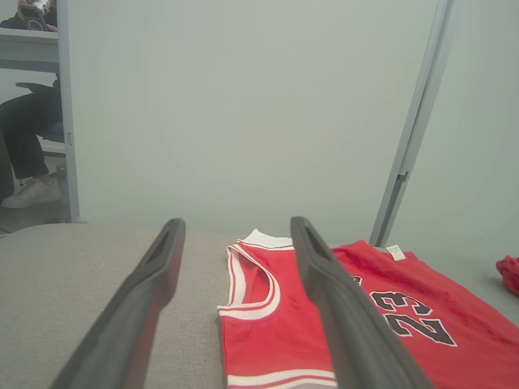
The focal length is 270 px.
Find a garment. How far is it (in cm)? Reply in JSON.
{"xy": [29, 114], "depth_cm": 136.4}
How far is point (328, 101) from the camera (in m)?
0.745
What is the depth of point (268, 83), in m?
0.721
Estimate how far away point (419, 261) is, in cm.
50.4
